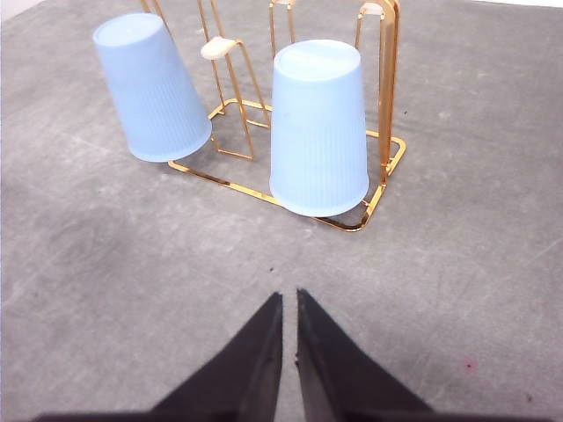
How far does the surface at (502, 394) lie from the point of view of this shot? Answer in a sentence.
Along the camera's viewing axis, the surface at (502, 394) is 25 centimetres out.

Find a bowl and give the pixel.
I'd need a view that shows the bowl, and this one doesn't.

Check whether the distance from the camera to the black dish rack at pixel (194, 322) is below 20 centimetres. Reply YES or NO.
The camera can't see the black dish rack from here.

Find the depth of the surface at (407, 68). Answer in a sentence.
The camera sees the surface at (407, 68) at a depth of 50 centimetres.

